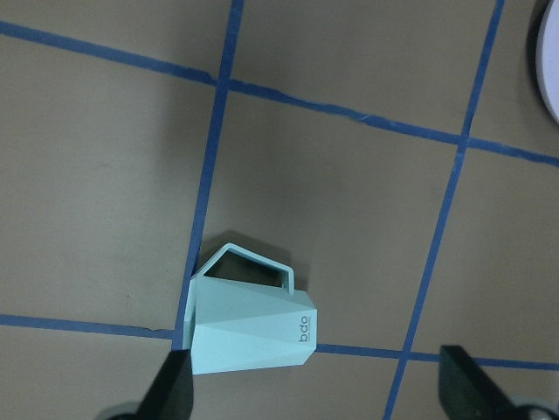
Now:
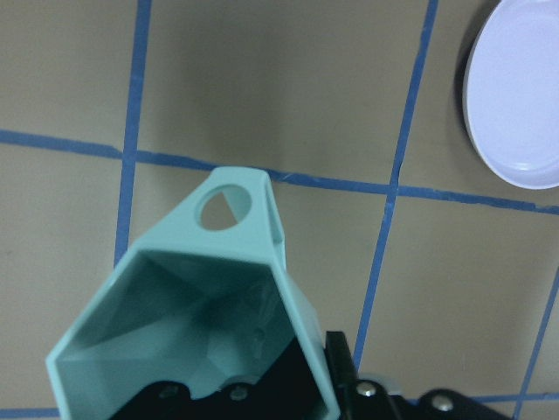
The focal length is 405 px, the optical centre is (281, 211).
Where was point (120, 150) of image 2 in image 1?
[215, 78]
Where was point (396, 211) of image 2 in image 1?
[465, 162]
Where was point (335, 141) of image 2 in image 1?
[413, 87]
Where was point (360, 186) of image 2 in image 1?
[433, 135]
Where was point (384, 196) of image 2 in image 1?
[455, 146]
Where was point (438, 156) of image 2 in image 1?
[509, 111]
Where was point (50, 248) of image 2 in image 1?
[142, 166]
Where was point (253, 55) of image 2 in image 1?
out of view
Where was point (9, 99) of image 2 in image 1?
[123, 18]
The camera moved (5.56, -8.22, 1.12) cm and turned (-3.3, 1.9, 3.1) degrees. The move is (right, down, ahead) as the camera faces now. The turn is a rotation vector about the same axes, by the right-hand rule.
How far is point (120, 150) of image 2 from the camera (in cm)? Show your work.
Match in image 1: (215, 78)
Lens distortion: small
Corrected for the turn = (215, 78) rotated by (3.3, -1.9, -3.1) degrees = (192, 55)
Disparity in y = 55 − 150 = -95 px
Pixels from centre = 55 − 211 = -156 px
Depth = (focal length × move down − pixels from centre × move ahead) ÷ disparity = (405 × (-8.22) − (-156) × 1.12) ÷ (-95) = (-3329.1 − (-174.72)) ÷ (-95) = -3154.38 ÷ (-95) = 33.2 cm
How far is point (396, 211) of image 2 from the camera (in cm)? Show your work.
Match in image 1: (465, 162)
Lens distortion: small
Corrected for the turn = (465, 162) rotated by (3.3, -1.9, -3.1) degrees = (447, 130)
Disparity in y = 130 − 211 = -81 px
Pixels from centre = 130 − 211 = -81 px
Depth = (focal length × move down − pixels from centre × move ahead) ÷ disparity = (405 × (-8.22) − (-81) × 1.12) ÷ (-81) = (-3329.1 − (-90.72)) ÷ (-81) = -3238.38 ÷ (-81) = 40.0 cm
